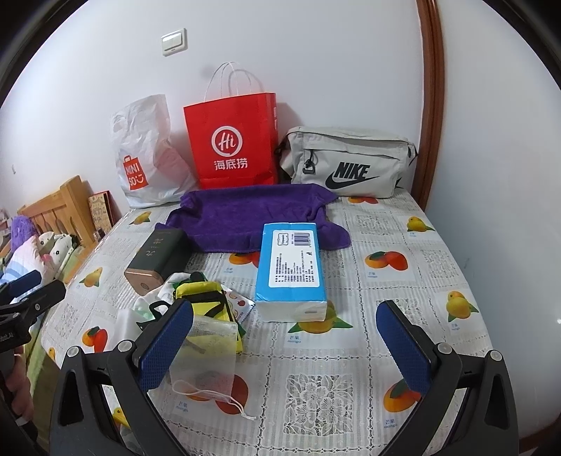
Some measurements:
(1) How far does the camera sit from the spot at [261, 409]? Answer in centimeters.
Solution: 18.9 centimeters.
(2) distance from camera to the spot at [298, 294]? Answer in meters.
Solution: 0.256 meters.
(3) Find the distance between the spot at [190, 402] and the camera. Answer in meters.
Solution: 0.187 meters.
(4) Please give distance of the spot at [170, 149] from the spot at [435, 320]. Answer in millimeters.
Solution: 718 millimeters.
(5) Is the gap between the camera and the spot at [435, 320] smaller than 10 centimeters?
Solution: Nope.
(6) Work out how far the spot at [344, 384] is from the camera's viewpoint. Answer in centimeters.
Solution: 20.7 centimeters.
